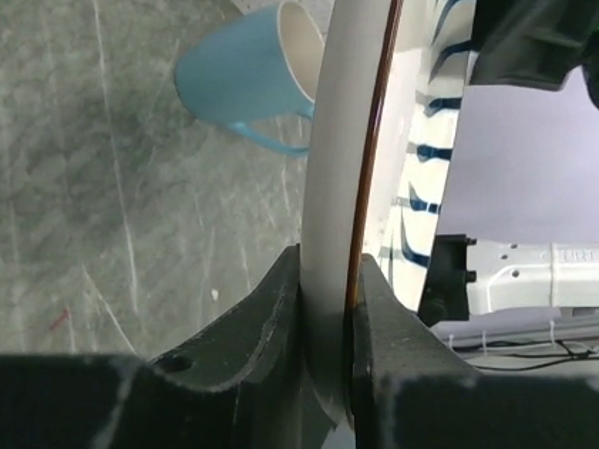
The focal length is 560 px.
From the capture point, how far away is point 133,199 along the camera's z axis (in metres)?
0.386

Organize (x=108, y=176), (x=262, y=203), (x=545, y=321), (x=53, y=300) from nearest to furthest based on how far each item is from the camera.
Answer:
(x=53, y=300)
(x=108, y=176)
(x=262, y=203)
(x=545, y=321)

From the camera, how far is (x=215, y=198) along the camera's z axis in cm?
46.6

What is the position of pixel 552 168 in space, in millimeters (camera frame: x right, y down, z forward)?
(368, -81, 773)

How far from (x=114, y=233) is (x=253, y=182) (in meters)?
0.176

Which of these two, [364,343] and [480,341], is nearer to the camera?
[364,343]

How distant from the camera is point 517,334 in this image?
90.7 cm

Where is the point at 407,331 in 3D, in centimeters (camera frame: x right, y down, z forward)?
(1.8, 1.7, 9.0)

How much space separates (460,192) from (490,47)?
64.3 centimetres

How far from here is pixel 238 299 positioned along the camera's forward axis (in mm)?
469

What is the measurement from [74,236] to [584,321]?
2.640ft

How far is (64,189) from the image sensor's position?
341mm

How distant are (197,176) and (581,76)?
544 mm

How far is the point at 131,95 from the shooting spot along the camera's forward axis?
402mm

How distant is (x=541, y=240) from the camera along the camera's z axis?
835 mm

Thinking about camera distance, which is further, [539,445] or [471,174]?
[471,174]

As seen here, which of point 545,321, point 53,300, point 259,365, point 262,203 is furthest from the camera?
point 545,321

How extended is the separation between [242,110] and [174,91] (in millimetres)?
57

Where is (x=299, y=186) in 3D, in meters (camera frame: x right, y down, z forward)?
(0.001, -0.041, 0.597)

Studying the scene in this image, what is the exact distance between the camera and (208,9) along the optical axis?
50.3cm

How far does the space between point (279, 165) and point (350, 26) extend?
1.527 feet

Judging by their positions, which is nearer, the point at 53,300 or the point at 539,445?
the point at 539,445

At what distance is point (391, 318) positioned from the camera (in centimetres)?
9.6
